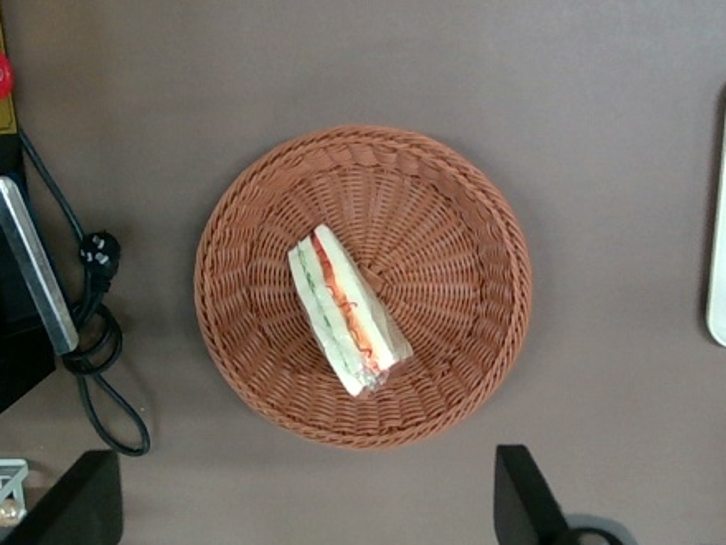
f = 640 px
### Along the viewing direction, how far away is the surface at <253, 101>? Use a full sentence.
The depth of the surface at <253, 101> is 575 mm.

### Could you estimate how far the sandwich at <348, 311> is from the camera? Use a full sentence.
The sandwich at <348, 311> appears at a camera distance of 522 mm.

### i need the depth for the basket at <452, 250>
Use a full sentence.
The depth of the basket at <452, 250> is 587 mm.

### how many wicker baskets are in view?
There is one wicker basket.

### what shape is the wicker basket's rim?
The basket's rim is round.

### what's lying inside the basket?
A wrapped sandwich is lying in the basket.

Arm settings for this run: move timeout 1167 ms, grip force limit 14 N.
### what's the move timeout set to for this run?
The move timeout is set to 1167 ms.

